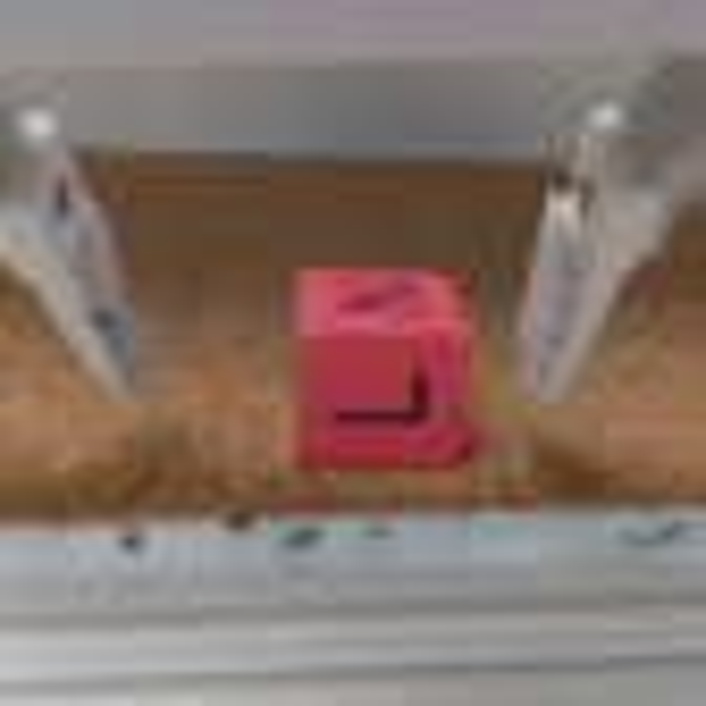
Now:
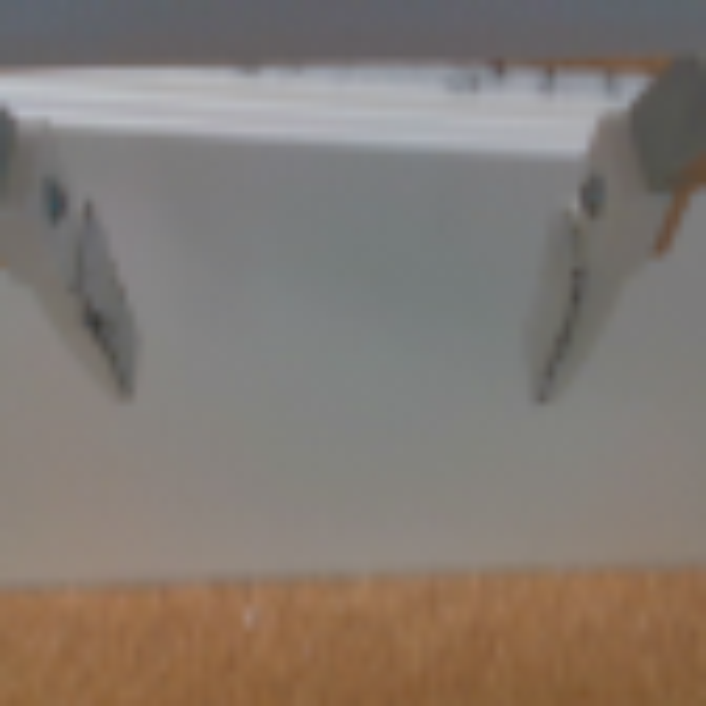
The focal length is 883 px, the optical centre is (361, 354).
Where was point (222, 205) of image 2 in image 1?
out of view
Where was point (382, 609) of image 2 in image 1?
out of view
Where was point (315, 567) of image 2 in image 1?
out of view
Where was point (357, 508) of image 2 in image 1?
out of view
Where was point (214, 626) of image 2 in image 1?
out of view
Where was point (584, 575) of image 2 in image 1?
out of view
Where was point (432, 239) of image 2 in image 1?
out of view
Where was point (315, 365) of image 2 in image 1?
out of view
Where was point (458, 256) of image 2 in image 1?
out of view
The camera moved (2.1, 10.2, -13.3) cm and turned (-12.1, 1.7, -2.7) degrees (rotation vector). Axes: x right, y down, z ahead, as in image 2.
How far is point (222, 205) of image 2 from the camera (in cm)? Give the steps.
Match in image 1: out of view, so can't triangulate
Depth by eye ≈ 29.8 cm
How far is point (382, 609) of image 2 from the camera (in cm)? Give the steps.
Match in image 1: out of view, so can't triangulate
Depth by eye ≈ 44.2 cm
